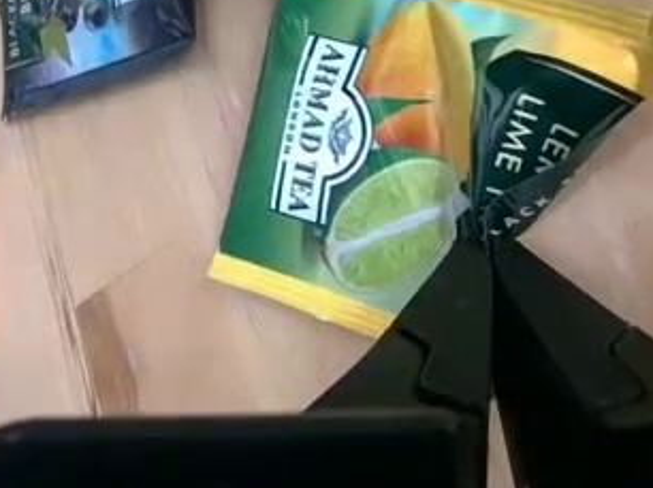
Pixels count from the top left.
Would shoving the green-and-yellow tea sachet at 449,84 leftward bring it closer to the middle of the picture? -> Yes
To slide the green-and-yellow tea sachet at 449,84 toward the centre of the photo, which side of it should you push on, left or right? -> Right
